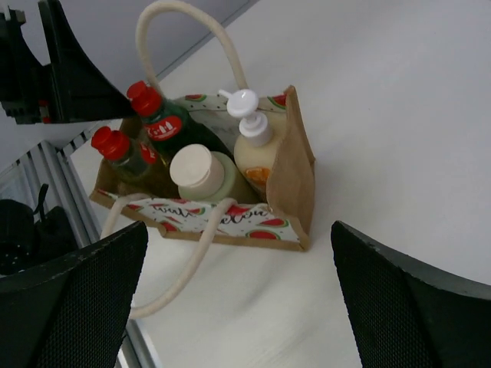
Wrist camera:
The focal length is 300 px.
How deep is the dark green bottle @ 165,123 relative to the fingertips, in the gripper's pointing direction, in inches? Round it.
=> 7 inches
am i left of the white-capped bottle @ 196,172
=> No
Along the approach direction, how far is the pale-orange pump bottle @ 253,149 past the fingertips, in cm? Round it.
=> 15 centimetres
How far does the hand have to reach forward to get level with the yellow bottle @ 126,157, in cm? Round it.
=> 14 centimetres
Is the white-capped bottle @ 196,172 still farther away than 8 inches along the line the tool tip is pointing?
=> No
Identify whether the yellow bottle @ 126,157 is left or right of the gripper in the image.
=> Left
